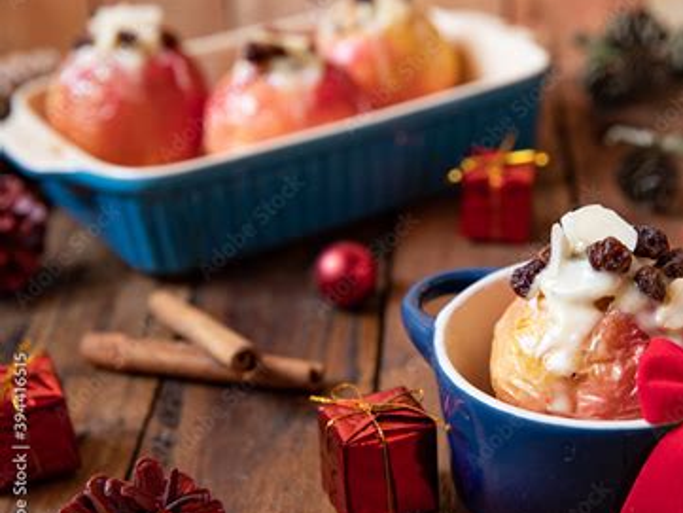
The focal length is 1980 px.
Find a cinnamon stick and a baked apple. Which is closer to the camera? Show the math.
Cinnamon stick: pixel (193, 362), depth ≈ 63.4 cm
Baked apple: pixel (602, 318), depth ≈ 51.5 cm
Compare the depths: 51.5 < 63.4
Closer: baked apple
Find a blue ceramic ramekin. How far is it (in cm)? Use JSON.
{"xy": [557, 451], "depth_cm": 50.4}
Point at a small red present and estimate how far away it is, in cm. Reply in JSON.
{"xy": [377, 457], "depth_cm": 53.9}
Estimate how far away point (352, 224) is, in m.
0.747
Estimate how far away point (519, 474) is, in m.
0.514
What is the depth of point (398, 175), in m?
0.735
